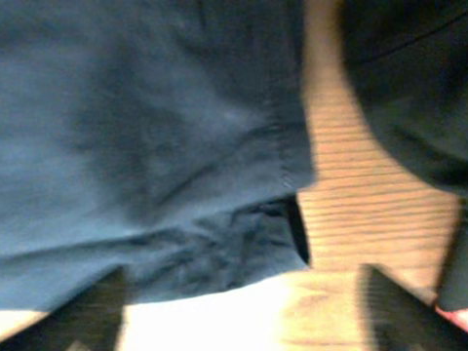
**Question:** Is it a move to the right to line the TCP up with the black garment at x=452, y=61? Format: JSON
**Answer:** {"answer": true}

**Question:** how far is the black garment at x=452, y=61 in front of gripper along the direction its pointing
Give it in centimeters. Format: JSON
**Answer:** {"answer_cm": 6.5}

